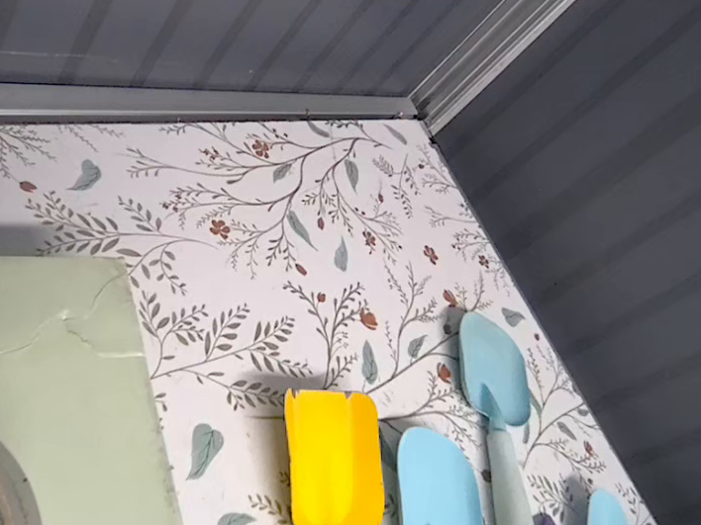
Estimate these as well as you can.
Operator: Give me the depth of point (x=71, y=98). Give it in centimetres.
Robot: I'd say 41.9 centimetres.
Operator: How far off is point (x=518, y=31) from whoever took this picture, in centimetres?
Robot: It's 66.6 centimetres away.
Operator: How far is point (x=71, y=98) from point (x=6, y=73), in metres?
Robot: Close to 0.041 metres.
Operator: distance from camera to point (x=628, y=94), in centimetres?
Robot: 63.3 centimetres, roughly.
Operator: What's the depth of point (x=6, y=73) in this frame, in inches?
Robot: Estimated at 15.8 inches.
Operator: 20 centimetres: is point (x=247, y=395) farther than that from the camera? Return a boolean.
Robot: true
